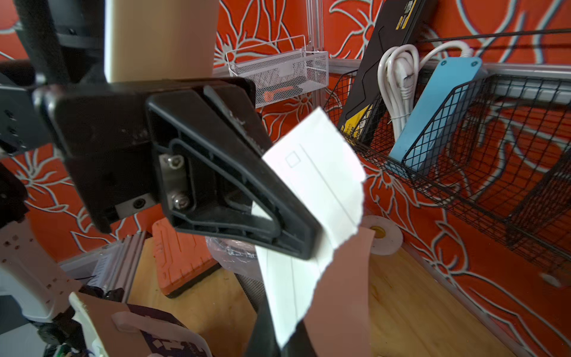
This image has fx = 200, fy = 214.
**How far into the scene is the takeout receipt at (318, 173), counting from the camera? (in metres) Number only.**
0.065

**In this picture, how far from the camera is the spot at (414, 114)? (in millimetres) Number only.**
297

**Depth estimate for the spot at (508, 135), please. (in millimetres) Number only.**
287

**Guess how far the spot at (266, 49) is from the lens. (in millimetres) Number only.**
614

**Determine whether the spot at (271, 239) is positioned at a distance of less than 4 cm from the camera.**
No

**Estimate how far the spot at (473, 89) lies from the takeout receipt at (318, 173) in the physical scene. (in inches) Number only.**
12.3

